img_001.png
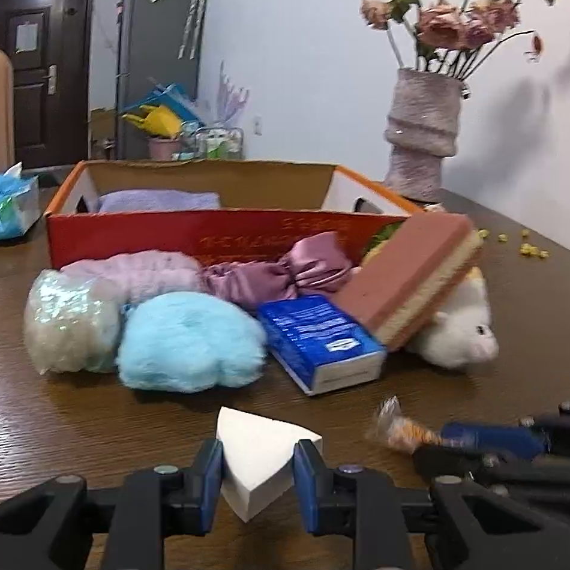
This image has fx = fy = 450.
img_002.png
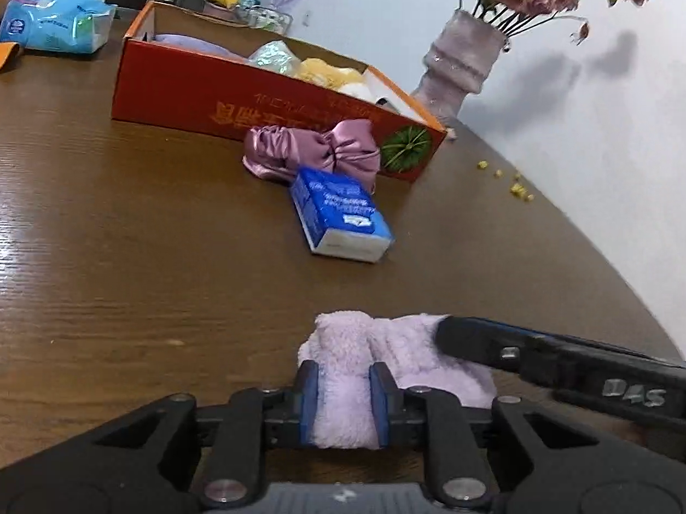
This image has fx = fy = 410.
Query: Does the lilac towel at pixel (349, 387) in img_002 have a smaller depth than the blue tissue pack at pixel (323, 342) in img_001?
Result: Yes.
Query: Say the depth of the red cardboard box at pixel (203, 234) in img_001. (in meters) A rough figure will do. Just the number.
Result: 0.32
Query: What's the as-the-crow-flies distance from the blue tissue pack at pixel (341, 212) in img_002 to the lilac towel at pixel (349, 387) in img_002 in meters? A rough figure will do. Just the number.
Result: 0.15
